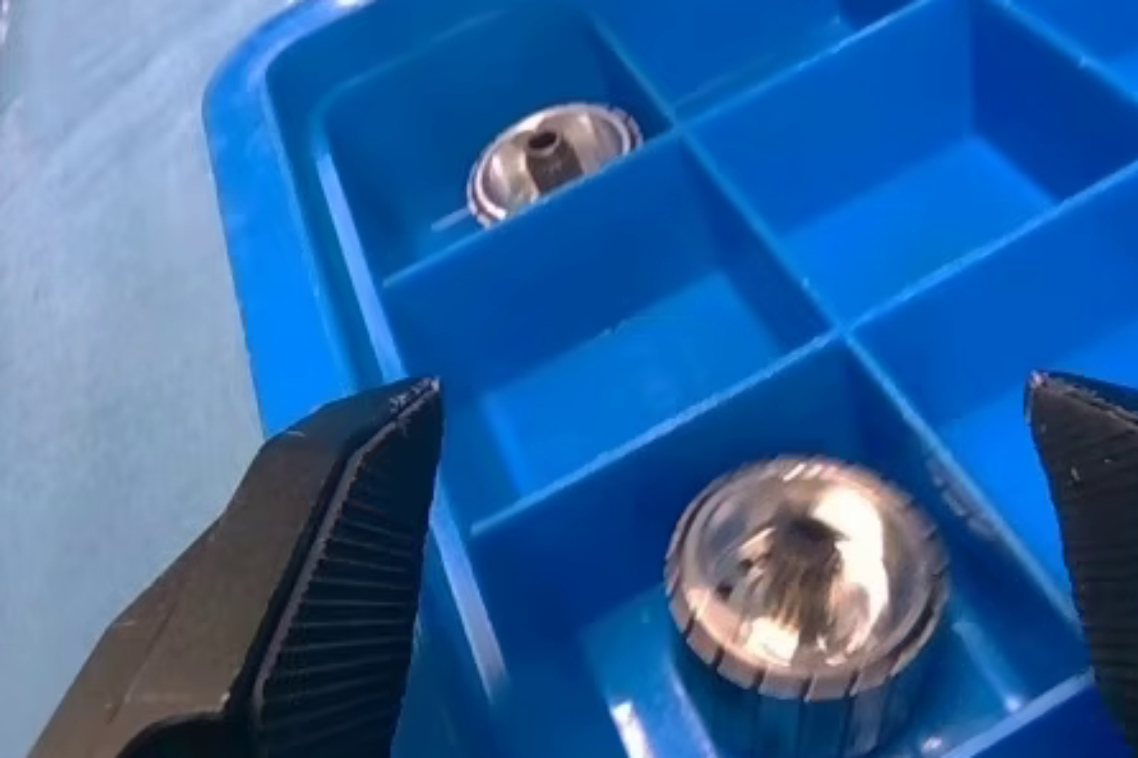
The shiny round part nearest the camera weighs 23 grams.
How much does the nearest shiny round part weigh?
It weighs 23 grams.
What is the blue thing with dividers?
A compartment tray
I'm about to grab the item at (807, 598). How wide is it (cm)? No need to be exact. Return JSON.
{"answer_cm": 3}
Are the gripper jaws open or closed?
The gripper jaws are open.
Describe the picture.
Two black gripper jaws are held over a blue divided tray with two shiny, round, ridged metal parts in separate compartments.
